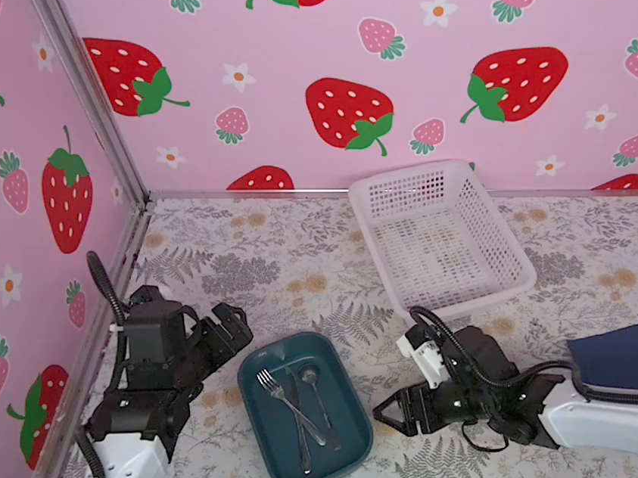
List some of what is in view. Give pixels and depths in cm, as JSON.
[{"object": "white perforated plastic basket", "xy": [440, 247], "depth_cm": 113.8}]
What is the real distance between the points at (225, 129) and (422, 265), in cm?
49.8
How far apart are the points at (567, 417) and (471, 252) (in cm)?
55.4
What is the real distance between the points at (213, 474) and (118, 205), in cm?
64.6
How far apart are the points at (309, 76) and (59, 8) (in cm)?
43.1
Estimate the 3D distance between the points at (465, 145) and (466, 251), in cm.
23.6
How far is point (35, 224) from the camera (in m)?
0.940
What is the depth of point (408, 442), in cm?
88.9
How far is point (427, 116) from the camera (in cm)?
113.6
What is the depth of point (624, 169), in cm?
123.7
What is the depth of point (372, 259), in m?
0.993
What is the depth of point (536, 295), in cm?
107.2
